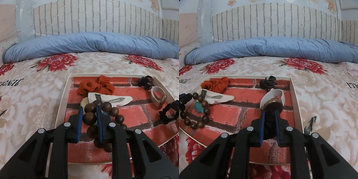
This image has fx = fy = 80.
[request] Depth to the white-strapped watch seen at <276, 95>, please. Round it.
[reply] 9 inches.
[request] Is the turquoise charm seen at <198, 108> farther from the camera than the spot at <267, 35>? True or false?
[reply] false
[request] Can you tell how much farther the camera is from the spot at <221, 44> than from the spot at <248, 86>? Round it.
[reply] About 13 inches further away.
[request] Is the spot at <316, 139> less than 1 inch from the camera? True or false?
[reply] false
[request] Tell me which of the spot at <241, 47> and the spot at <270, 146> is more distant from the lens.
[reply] The spot at <241, 47>, by depth.
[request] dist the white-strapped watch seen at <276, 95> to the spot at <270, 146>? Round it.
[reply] Around 5 inches.
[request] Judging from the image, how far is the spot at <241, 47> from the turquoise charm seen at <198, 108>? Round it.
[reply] The distance is about 22 inches.
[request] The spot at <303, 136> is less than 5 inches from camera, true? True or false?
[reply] true
